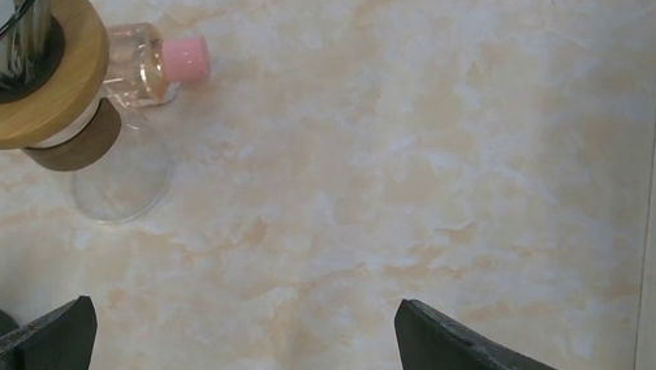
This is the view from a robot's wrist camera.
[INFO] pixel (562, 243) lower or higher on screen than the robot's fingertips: higher
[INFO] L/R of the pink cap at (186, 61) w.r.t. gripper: left
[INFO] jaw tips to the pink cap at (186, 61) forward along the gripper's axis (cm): 27
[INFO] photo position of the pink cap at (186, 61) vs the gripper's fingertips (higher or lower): higher
